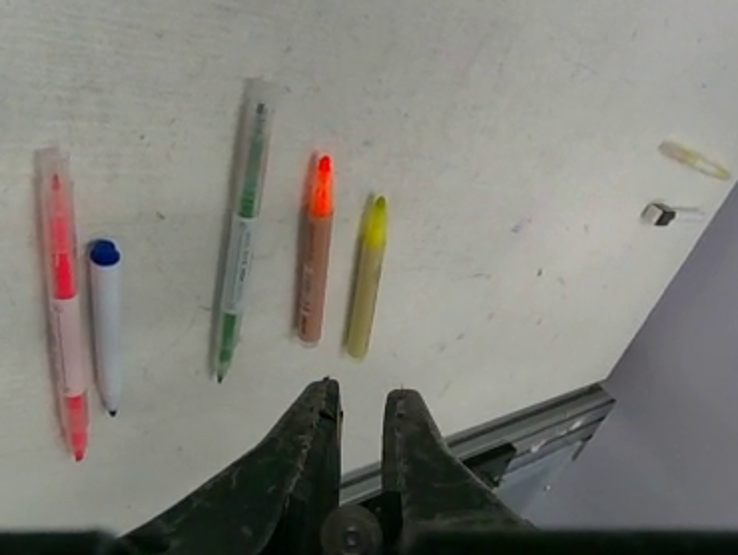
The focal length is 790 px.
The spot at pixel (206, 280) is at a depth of 12.6 in.
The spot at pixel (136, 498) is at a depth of 14.9 in.
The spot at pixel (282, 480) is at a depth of 3.7 in.
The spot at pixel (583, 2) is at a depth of 14.9 in.
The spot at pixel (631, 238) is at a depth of 23.9 in.
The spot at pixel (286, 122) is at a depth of 11.7 in.
